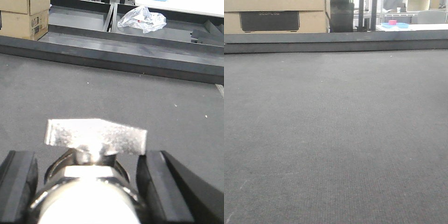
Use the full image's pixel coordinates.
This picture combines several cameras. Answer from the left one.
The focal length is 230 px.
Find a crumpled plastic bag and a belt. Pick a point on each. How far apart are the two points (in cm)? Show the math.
Crumpled plastic bag: at (142, 18), depth ≈ 163.5 cm
Belt: at (8, 93), depth ≈ 74.9 cm
Gap in the image plane ≈ 86.3 cm
Depth gap = 163.5 − 74.9 = 88.6 cm
Straight-line distance = √(gap in the image plane² + depth gap²) = √(86.3² + 88.6²) = 123.7 cm
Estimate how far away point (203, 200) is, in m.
0.072
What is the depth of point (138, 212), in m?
0.085
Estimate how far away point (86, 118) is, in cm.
69.2
